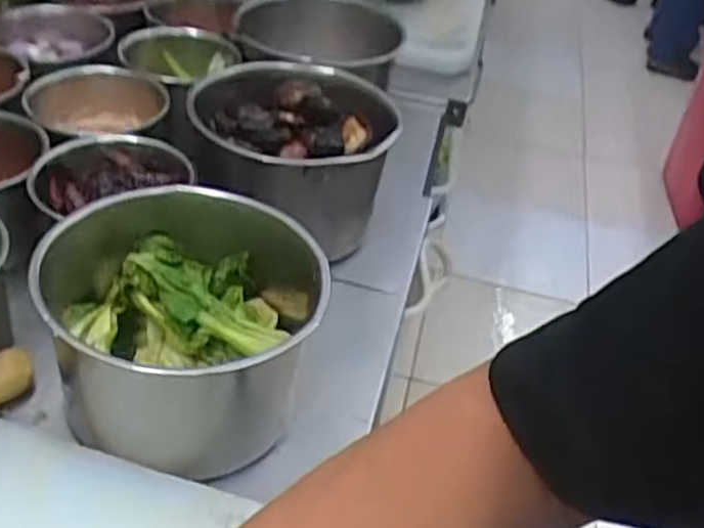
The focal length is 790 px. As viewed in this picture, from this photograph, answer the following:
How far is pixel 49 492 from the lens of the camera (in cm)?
43.9

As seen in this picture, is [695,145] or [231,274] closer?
[231,274]

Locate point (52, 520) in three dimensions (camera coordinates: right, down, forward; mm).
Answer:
(-167, 144, 432)

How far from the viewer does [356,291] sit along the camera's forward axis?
0.640m

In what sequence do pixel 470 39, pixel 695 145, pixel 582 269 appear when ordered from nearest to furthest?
1. pixel 470 39
2. pixel 695 145
3. pixel 582 269

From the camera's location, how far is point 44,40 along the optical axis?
0.803 m

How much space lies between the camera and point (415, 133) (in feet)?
2.967

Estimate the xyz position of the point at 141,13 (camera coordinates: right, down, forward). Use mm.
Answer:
(-213, -253, 786)

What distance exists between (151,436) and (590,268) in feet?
7.993

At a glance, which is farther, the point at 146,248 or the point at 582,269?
the point at 582,269

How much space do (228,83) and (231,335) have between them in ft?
0.915

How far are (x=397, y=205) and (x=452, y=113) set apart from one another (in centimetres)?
22.0

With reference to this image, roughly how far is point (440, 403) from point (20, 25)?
667mm

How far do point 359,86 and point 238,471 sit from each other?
0.362m

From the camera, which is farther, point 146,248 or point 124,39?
point 124,39

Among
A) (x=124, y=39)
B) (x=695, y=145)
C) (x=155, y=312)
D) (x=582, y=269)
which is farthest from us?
(x=582, y=269)

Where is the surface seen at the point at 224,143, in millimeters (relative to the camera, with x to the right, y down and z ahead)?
(-94, -89, 577)

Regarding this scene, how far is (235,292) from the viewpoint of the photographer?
1.778 feet

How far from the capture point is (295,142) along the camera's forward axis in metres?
0.614

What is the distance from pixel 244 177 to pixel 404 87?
369 mm

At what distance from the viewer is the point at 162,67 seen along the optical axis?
787 millimetres

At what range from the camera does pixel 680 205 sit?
2.227 m

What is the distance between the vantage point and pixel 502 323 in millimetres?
2028
